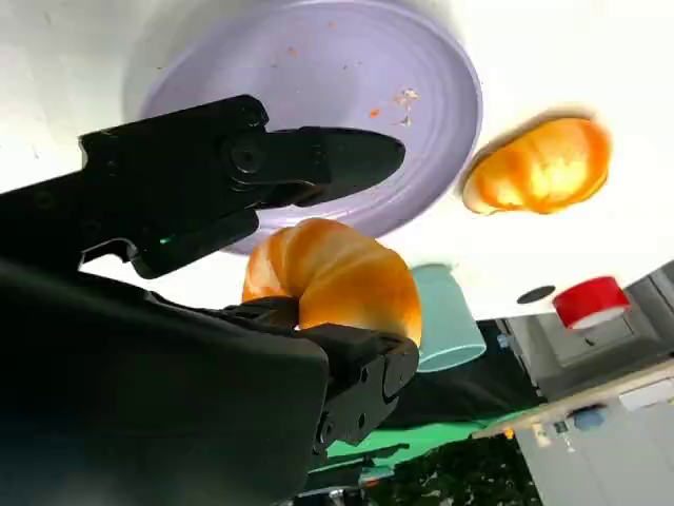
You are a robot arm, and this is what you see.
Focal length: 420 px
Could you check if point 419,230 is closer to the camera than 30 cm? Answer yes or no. no
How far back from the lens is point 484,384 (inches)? About 38.2 in.
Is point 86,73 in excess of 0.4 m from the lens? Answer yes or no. no
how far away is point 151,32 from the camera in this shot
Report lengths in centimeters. The camera is 17.9 cm from point 151,32.
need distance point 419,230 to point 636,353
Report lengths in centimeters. The distance is about 194.8 cm.
